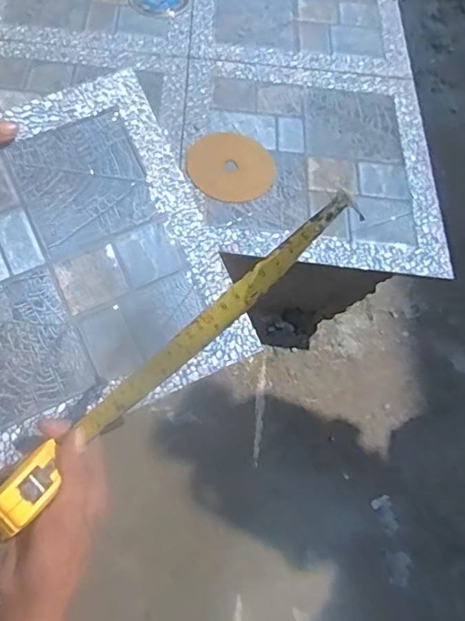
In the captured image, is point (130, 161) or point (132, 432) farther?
point (132, 432)

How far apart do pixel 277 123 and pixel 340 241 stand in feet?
0.576

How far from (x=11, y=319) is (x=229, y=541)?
0.393m

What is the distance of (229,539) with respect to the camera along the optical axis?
643mm

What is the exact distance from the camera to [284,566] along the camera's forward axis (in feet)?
2.114

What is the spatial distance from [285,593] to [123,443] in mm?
246

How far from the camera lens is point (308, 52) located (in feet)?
2.339

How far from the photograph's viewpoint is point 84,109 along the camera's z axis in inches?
17.72

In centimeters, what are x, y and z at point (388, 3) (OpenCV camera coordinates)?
(21.0, -44.3, 77.8)

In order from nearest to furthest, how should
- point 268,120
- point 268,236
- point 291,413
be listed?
point 268,236, point 268,120, point 291,413

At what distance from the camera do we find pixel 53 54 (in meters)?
0.626

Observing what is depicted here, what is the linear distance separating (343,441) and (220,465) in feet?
0.537

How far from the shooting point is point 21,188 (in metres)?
0.424

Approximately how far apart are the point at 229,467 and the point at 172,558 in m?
0.125

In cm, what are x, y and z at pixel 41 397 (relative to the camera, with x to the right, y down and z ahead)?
(-16.6, 7.5, 41.6)

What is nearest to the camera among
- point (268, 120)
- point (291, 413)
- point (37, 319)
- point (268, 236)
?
point (37, 319)

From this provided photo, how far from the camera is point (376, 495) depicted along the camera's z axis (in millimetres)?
709

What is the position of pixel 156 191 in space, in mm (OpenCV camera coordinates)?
(-75, -112, 468)

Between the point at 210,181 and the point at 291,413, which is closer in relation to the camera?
the point at 210,181

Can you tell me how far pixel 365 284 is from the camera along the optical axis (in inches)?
26.98

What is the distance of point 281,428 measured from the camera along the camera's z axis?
70.6 cm

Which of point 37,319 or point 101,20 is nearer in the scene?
point 37,319

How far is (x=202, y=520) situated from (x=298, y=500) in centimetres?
12.1
